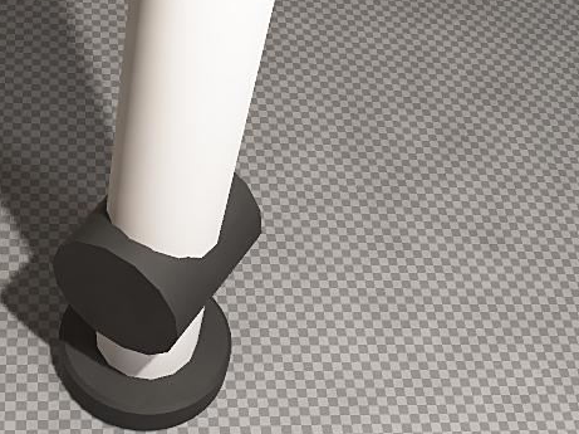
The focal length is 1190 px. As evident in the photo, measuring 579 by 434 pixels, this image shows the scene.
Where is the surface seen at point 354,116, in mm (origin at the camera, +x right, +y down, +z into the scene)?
(65, -100, 1190)

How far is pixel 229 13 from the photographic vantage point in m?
0.632

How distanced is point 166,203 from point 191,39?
0.469ft

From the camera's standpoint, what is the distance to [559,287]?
110.1cm

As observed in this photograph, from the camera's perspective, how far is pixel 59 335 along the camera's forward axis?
3.087ft

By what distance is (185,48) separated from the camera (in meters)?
0.650

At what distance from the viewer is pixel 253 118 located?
1.165m

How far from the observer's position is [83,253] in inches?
31.71

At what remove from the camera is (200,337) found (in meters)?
0.958

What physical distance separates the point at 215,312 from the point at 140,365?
91 millimetres

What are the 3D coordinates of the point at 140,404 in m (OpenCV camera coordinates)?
(-0.115, 0.144, 0.912)

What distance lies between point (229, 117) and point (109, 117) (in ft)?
1.476

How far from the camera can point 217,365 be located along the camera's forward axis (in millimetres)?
945

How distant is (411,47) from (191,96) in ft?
2.053

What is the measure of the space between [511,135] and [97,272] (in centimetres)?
54.8

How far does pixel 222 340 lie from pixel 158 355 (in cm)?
7.5

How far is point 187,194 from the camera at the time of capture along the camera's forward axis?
75.0cm

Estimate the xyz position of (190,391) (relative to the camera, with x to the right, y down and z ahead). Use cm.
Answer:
(-7.7, 13.6, 92.6)
